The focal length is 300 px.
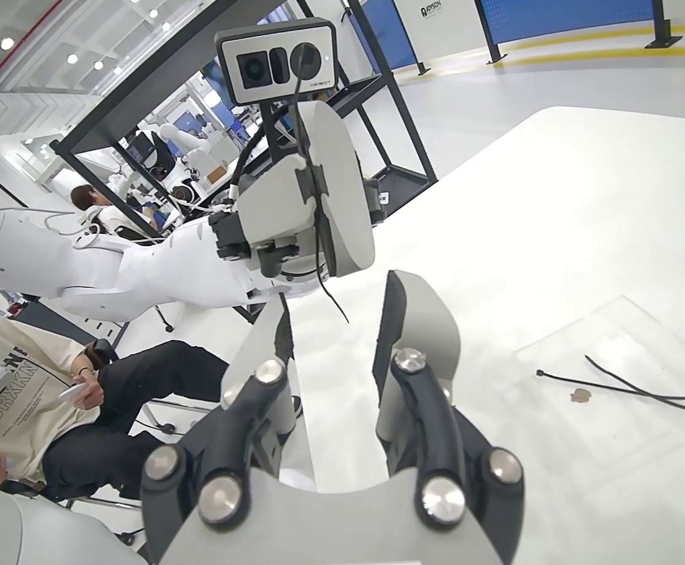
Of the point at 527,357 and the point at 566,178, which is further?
the point at 566,178

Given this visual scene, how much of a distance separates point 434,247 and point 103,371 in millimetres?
1068

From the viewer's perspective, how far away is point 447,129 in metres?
2.165

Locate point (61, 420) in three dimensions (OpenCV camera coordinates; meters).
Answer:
(-0.829, 0.408, 0.817)

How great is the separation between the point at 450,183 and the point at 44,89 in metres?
5.733

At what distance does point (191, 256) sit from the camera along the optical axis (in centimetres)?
31.5

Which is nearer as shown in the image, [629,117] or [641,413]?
[641,413]

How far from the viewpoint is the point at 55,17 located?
2.905 m

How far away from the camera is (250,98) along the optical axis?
172 mm

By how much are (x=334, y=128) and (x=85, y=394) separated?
104.7 centimetres

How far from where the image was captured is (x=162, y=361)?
91.4cm

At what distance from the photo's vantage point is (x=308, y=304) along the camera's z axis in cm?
50.1

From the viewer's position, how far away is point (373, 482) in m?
0.260

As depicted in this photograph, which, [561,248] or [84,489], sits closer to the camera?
[561,248]

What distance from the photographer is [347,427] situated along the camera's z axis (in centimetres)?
31.1

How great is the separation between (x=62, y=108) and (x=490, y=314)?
5933 mm

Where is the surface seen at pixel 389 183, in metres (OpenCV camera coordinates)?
(0.165, -0.353, 1.135)
